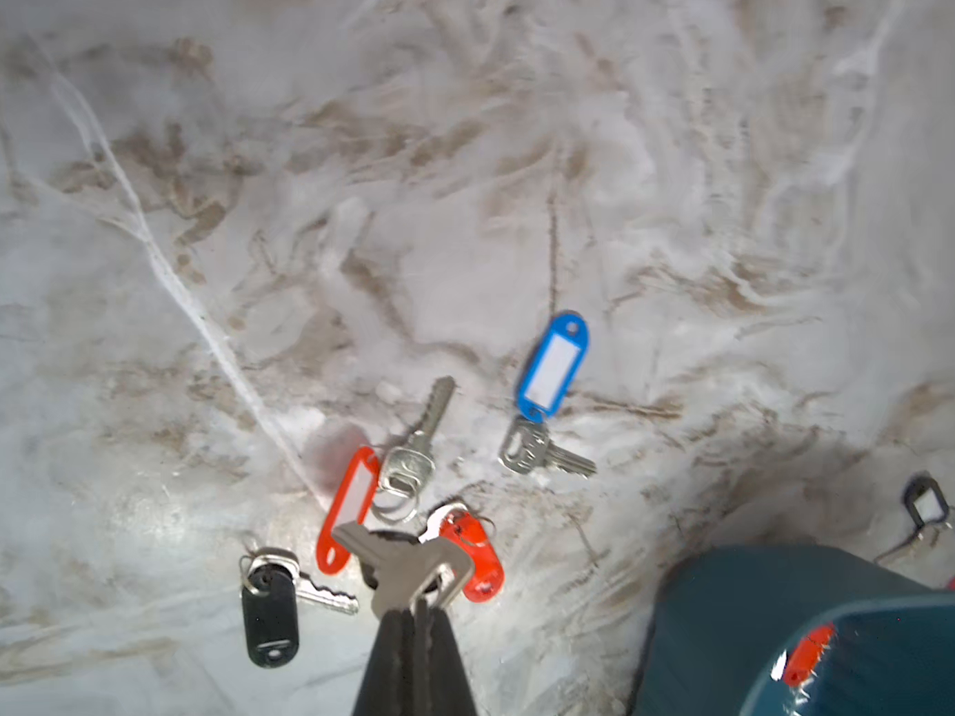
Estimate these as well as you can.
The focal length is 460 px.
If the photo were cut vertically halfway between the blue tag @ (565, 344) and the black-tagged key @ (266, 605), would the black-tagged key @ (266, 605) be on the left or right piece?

Left

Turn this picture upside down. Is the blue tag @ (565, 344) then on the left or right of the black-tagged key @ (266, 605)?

Left

